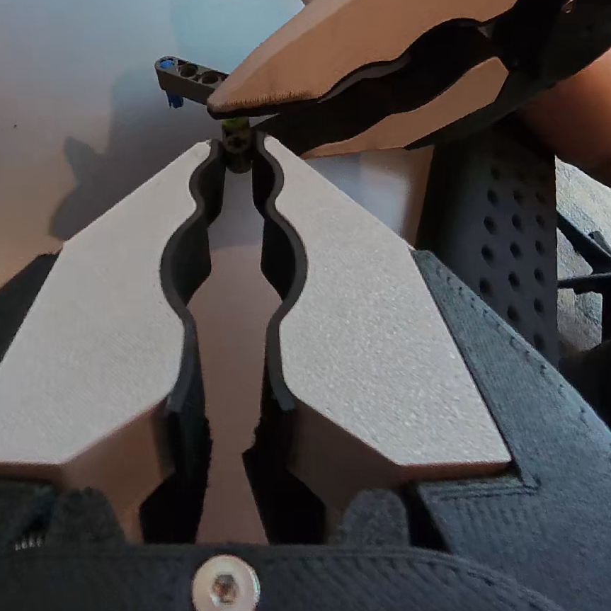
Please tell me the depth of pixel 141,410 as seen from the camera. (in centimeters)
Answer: 7.1
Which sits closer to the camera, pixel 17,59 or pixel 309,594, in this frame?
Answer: pixel 309,594
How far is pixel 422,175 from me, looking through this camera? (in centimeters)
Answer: 32.7
